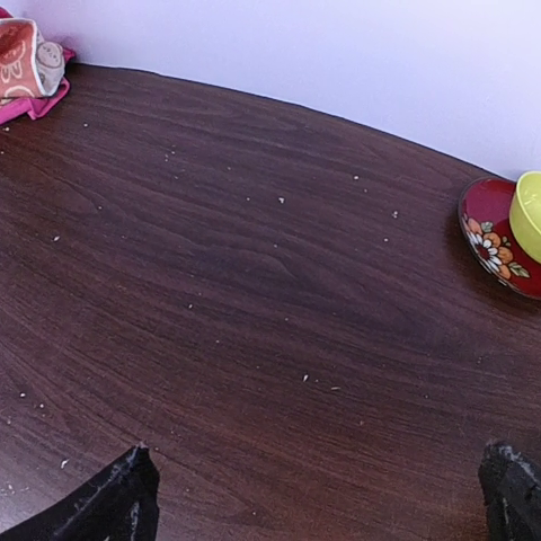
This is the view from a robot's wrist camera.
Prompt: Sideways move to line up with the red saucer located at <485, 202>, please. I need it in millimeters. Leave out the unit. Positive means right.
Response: 181

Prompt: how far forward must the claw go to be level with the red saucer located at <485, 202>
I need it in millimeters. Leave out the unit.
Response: 315

